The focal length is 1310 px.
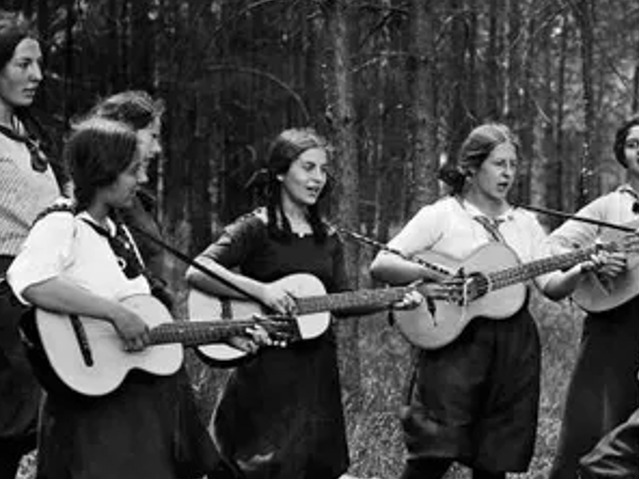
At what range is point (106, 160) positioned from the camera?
4.35 m

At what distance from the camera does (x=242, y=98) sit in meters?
15.2

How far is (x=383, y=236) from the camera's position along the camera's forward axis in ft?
52.1

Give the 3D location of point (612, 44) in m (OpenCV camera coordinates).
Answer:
(4.47, -3.01, 19.80)

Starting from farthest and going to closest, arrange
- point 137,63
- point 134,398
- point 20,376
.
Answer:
point 137,63 → point 20,376 → point 134,398

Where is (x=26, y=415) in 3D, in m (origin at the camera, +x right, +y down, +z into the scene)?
(-1.06, 0.65, 4.97)

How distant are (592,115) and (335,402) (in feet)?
23.0

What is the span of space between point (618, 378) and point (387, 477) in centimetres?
168

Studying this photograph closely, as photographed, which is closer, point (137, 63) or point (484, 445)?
point (484, 445)

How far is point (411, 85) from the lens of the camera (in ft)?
25.4

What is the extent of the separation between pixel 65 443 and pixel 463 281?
6.49 feet

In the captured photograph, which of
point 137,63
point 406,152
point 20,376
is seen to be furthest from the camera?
point 137,63

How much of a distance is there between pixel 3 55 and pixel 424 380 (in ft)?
7.02

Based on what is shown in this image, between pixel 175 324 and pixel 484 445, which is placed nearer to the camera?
pixel 175 324

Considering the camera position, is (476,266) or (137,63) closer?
(476,266)

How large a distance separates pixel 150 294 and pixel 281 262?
123 cm

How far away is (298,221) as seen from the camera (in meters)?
5.57

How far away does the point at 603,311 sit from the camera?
19.2ft

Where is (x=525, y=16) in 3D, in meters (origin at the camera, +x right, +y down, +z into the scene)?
(2.93, -3.18, 18.57)

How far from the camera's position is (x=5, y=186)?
197 inches

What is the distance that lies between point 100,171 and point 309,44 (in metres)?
7.77

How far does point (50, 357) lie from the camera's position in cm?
403

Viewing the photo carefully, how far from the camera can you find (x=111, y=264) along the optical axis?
4264mm
